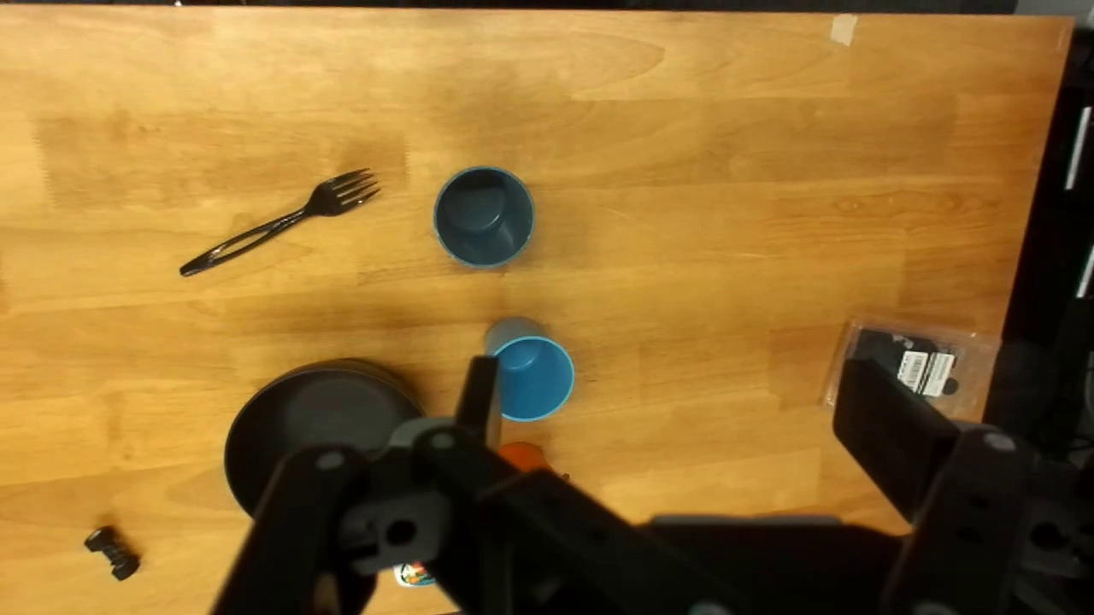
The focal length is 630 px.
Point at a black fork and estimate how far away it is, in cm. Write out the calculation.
Pixel: (328, 201)
Opposite edges: (197, 256), (374, 180)
Span in pixels = sqrt((374 - 197)^2 + (256 - 180)^2) = 193 px
Actual span: about 15.8 cm
Depth = focal length * actual span / span in pixels = 630 * 15.8 / 193 = 51.6 cm
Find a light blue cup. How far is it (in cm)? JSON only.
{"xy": [544, 380], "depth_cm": 56.7}
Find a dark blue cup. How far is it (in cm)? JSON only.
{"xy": [485, 218], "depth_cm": 55.2}
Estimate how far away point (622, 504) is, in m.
0.683
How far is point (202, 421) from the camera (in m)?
0.562
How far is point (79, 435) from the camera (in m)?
0.544
